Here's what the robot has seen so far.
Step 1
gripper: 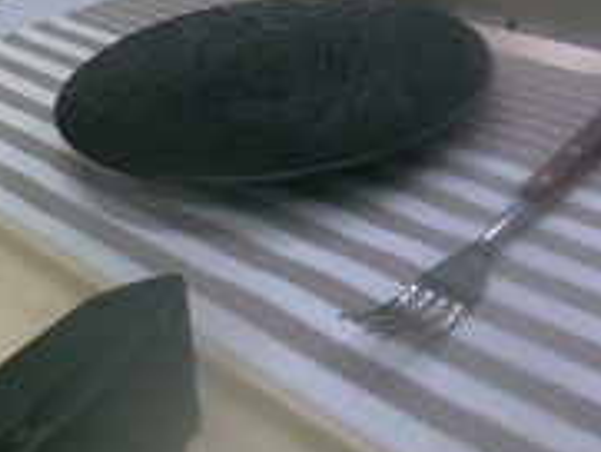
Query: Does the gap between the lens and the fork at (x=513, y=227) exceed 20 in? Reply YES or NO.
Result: NO
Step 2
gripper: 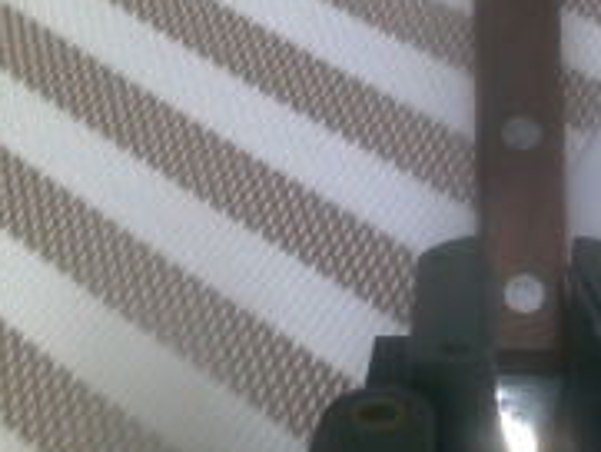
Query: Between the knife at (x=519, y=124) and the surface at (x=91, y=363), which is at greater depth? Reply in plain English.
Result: The surface at (x=91, y=363) is the more distant one.
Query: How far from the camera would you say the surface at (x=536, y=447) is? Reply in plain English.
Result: It's about 3.2 in away.
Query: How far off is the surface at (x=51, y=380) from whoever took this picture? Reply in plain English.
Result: It's about 4.7 in away.
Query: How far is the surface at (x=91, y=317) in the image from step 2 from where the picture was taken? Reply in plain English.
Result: About 4.8 in.
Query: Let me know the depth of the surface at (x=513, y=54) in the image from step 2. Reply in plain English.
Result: 3.6 in from the camera.
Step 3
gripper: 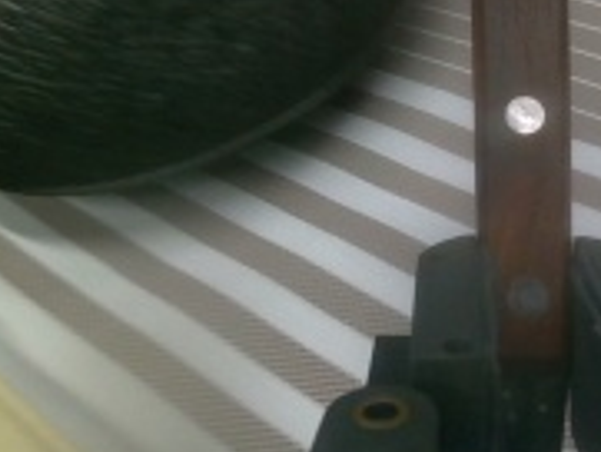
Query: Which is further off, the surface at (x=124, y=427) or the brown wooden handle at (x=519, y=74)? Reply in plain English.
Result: That would be the surface at (x=124, y=427).
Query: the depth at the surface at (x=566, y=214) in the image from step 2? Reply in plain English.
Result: It's about 3.4 in away.
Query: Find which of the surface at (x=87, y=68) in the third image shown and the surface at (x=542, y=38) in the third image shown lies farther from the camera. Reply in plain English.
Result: the surface at (x=87, y=68) in the third image shown
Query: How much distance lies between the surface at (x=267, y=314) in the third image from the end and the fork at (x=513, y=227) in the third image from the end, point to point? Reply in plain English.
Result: Looks like 3.9 in.
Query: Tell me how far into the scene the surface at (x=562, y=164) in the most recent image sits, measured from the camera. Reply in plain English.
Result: The camera is 3.3 in from the surface at (x=562, y=164) in the most recent image.
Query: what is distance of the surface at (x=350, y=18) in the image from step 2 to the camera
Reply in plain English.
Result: That's 5.3 in.
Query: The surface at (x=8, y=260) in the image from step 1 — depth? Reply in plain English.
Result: Close to 11.7 in.
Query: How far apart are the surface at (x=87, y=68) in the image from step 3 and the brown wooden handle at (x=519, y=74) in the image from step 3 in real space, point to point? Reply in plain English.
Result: Estimated: 10.1 in.
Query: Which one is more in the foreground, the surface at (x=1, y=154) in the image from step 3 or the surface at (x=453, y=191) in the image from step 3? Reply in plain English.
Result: The surface at (x=453, y=191) in the image from step 3, by the look of it.
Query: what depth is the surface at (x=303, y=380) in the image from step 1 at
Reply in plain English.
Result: Approximately 8.9 in.
